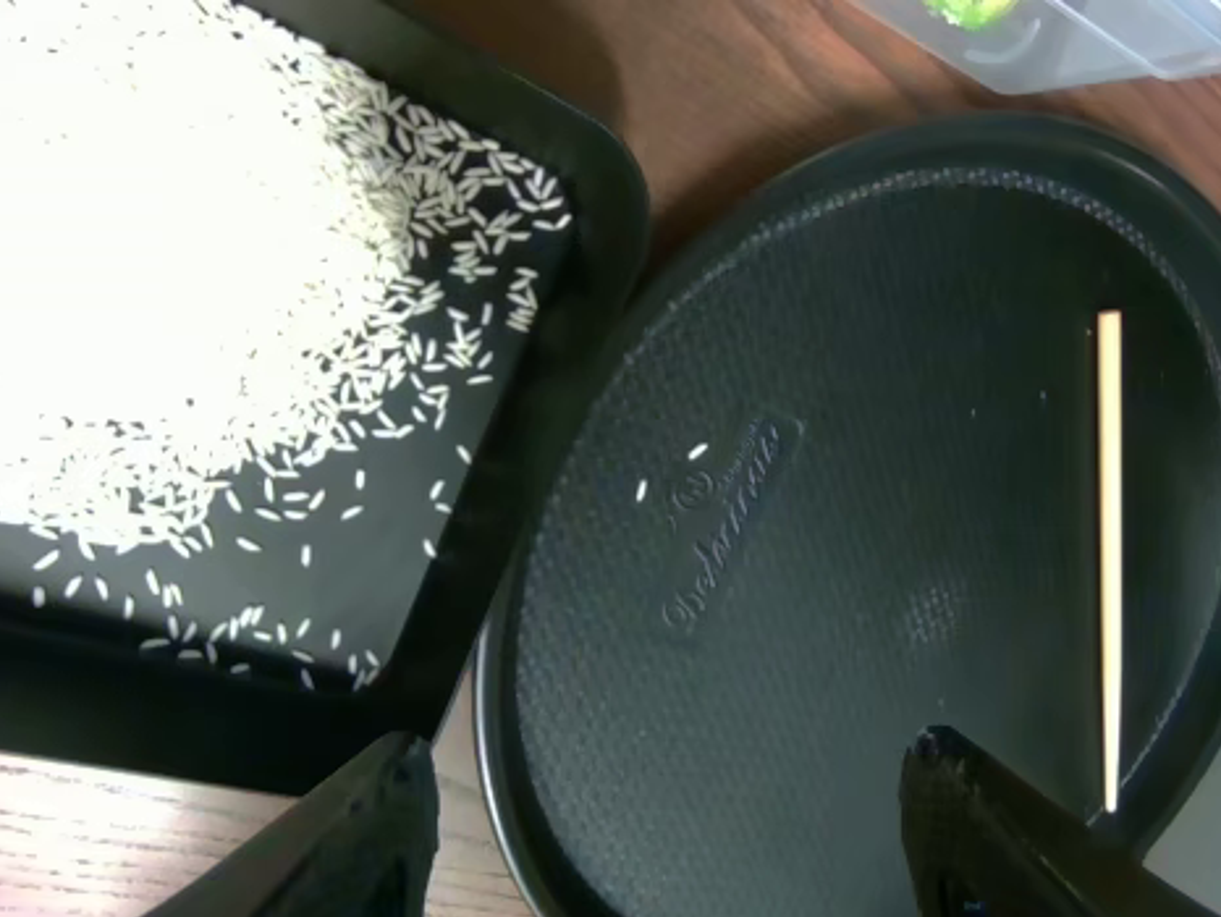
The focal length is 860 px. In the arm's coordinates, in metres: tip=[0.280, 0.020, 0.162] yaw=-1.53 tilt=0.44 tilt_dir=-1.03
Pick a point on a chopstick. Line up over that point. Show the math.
Chopstick: pixel (1112, 472)
Spot straight below the gripper: (444, 455)
Error right in the picture ≈ 0.266 m
Error up in the picture ≈ -0.027 m
Picture right, in the arm's axes = (cos(yaw), sin(yaw)) = (cos(-1.53), sin(-1.53)) = (0.041, -0.999)
Picture up, in the arm's axes = (-sin(yaw), cos(yaw)) = (0.999, 0.041)
Move = error right × picture right + error up × picture up = 0.266 × (0.041, -0.999) + (-0.027) × (0.999, 0.041) = (-0.016, -0.267) m
Target = tip + move = (0.280, 0.020) + (-0.016, -0.267) = (0.264, -0.247) m
Length of the move = √((-0.016)² + (-0.267)²) = 0.267 m
Lined up before the move (within 0.02 m)? 0.267 ≥ 0.02, so no
